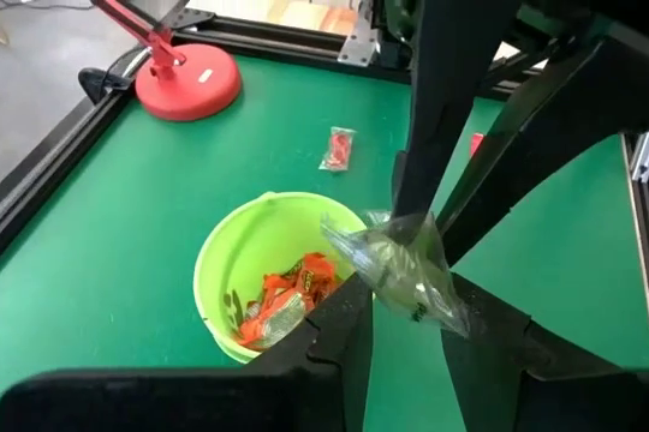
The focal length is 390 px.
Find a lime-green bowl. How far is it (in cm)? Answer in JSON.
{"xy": [265, 235], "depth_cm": 37.3}
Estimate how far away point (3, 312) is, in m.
0.399
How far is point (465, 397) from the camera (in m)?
0.085
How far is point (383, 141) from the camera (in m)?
0.544
